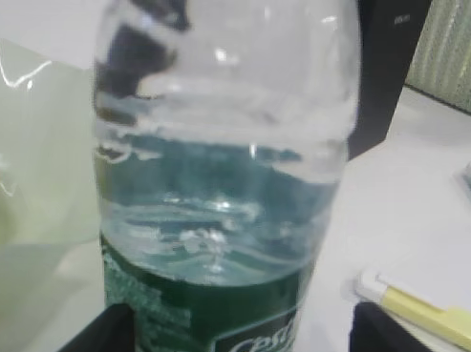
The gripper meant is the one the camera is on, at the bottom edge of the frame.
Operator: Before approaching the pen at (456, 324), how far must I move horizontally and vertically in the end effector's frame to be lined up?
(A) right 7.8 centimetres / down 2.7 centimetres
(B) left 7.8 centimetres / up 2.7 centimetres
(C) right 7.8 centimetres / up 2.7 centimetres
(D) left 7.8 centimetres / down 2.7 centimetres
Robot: A
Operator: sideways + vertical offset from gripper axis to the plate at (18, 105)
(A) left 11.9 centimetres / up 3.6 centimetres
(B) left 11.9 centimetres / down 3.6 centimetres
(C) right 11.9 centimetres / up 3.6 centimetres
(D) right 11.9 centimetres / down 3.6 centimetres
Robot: A
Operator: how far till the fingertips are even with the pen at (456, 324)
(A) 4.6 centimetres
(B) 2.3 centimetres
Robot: A
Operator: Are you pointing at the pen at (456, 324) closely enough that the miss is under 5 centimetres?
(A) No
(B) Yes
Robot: A
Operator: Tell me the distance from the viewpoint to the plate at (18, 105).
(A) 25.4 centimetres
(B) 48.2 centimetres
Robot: A
